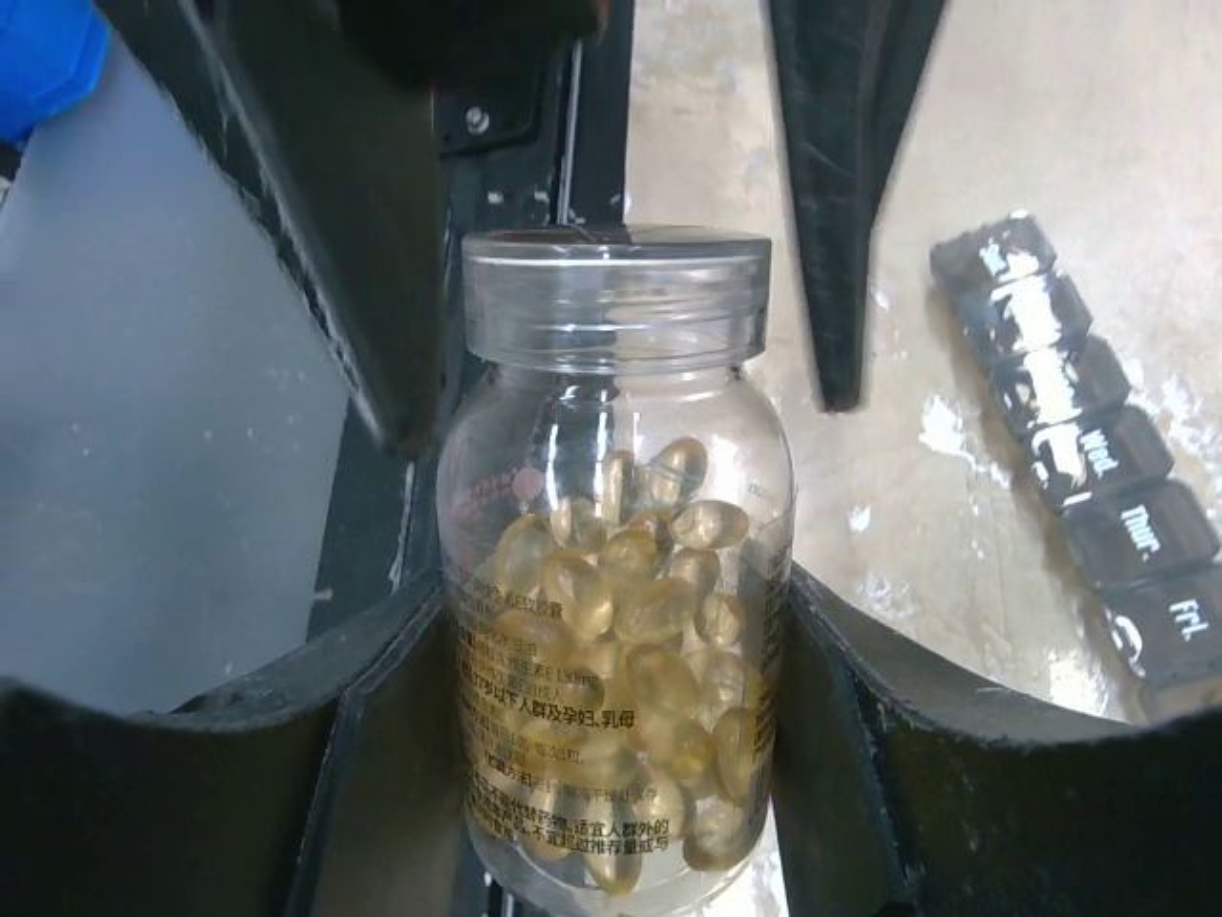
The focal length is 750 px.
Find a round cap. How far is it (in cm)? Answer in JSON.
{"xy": [617, 300], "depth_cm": 8.2}
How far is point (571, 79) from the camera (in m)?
0.432
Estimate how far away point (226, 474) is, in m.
0.417
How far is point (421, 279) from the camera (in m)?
0.136
